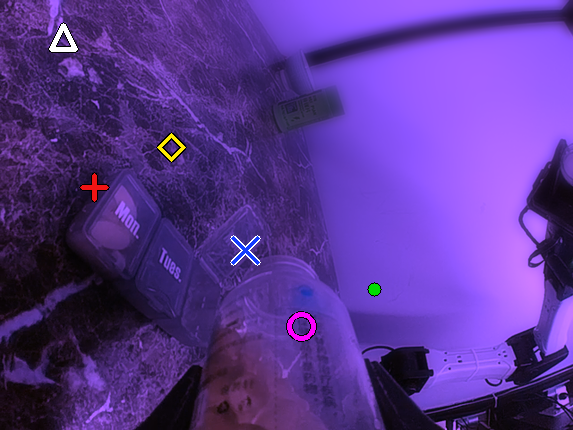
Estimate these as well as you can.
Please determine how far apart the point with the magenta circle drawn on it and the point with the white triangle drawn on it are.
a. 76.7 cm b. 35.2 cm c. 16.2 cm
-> c.
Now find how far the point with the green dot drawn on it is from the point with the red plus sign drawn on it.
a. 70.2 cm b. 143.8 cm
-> a.
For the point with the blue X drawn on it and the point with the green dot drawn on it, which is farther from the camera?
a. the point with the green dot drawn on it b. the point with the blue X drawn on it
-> a.
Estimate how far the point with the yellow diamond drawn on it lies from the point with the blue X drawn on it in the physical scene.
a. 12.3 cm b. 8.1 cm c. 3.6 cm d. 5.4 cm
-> b.
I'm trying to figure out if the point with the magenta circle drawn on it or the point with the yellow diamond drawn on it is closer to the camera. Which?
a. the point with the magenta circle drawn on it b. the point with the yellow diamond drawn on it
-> a.
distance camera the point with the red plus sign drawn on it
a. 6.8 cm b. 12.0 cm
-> b.
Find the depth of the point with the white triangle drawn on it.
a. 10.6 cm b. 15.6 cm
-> a.
